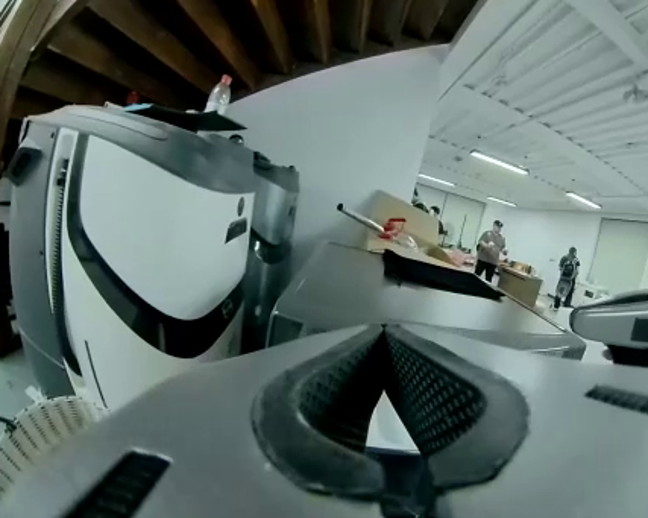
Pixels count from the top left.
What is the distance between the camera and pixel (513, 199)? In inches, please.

145.9 inches.

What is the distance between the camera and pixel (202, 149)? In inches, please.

17.4 inches.

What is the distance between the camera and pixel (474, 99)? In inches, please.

70.3 inches.

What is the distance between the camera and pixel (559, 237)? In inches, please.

136.5 inches.

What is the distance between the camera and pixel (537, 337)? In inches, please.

11.9 inches.

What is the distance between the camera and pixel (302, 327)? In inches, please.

11.9 inches.

